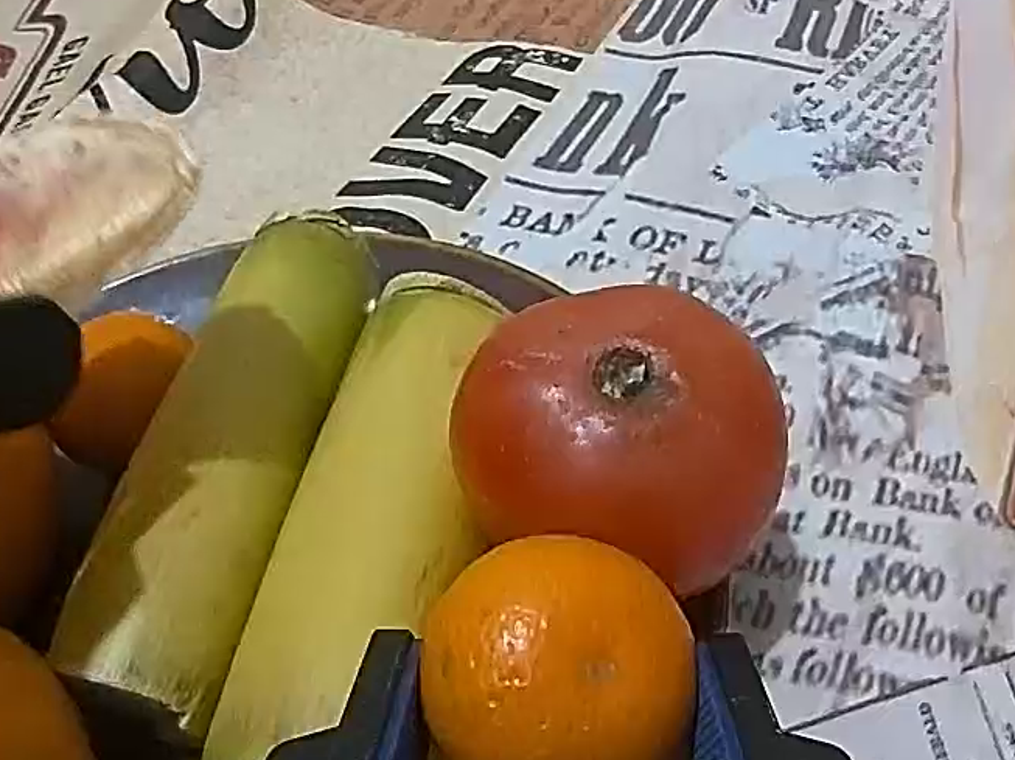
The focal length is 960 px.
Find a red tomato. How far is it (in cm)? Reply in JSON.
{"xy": [616, 415], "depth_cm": 12.6}
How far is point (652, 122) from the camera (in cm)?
27.8
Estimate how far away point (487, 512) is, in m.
0.138
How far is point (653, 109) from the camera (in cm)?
28.1
